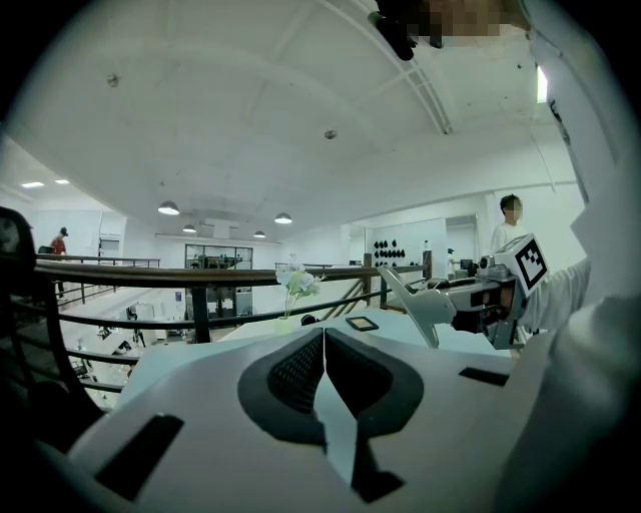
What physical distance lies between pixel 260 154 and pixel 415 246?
187.09 inches

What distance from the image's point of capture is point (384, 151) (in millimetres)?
2920

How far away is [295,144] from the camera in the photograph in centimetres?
267.8

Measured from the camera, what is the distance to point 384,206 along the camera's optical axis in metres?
3.220

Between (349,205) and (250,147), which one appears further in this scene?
(349,205)

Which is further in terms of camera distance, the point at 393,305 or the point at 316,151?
the point at 316,151

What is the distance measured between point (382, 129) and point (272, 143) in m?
2.193

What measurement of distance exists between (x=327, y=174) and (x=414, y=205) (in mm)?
2318

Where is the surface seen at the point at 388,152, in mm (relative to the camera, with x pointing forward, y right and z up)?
(2908, 1501, 2397)

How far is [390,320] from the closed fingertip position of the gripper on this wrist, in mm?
774

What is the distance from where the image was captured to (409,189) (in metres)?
2.752

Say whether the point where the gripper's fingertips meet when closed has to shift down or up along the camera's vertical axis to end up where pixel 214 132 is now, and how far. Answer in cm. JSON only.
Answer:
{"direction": "up", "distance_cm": 235.5}

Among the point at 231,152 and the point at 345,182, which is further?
the point at 345,182

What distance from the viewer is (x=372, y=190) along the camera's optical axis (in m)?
3.343

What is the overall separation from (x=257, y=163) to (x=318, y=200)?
2.054 m

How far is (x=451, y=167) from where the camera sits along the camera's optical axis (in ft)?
6.793

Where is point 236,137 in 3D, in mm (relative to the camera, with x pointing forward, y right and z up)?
(2229, -1651, 2301)

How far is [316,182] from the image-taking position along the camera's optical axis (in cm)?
403.7

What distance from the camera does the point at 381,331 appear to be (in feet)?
2.019

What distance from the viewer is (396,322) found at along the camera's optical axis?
0.703m

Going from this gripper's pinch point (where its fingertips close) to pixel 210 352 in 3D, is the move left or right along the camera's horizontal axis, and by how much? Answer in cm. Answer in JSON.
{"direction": "left", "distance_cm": 38.2}

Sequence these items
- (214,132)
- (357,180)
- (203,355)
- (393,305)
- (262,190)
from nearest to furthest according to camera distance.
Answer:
(203,355)
(393,305)
(214,132)
(357,180)
(262,190)

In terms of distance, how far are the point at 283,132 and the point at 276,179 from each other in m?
1.490

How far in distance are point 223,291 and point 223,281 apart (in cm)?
654.0

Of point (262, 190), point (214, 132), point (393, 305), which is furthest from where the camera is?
point (262, 190)

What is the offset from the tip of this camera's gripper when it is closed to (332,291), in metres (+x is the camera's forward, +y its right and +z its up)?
(3.123, 0.196, -0.690)

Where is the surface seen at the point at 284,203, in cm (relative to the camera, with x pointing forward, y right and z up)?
(488.3, -127.8, 180.3)
